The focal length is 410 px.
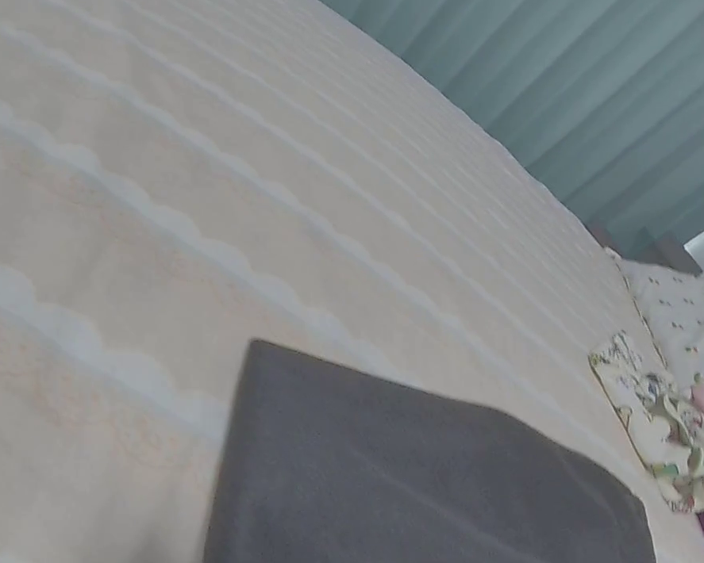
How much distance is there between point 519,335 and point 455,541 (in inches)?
9.89

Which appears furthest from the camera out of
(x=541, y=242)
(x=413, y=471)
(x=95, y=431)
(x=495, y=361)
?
(x=541, y=242)

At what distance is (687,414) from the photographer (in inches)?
17.04

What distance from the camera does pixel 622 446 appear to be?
366 mm

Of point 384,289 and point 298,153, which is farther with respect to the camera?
point 298,153

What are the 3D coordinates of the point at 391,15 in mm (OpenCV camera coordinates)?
(137, -908, 1326)

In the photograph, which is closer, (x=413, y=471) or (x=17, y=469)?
(x=17, y=469)

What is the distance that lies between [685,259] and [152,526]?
74.87 inches

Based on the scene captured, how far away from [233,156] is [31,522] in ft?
0.725

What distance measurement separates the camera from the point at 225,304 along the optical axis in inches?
6.66

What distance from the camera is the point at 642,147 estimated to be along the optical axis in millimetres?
1386

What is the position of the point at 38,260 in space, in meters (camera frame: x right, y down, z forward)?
(-0.113, -0.013, 0.129)

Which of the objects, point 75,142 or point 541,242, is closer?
point 75,142

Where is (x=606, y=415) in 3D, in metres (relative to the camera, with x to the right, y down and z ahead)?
(0.273, 0.130, 0.382)

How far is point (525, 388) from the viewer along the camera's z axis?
29.0cm

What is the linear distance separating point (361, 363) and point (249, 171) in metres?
0.136

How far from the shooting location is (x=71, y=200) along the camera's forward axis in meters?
0.155

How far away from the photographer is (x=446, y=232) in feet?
1.273

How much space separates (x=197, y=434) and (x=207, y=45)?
0.365m

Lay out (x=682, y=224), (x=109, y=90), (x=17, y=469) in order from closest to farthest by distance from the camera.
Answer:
(x=17, y=469) → (x=109, y=90) → (x=682, y=224)

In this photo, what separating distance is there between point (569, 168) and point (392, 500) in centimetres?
168.2

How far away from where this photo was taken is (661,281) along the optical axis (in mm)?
1149

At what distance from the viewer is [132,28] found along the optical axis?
11.79 inches
